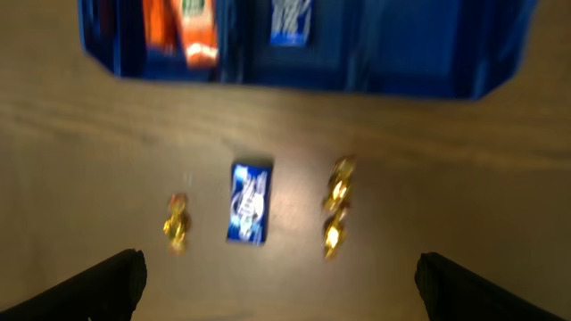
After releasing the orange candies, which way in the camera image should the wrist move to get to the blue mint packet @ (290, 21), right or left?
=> Right
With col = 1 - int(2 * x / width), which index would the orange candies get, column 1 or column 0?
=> Column 1
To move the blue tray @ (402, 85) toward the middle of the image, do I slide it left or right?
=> Left
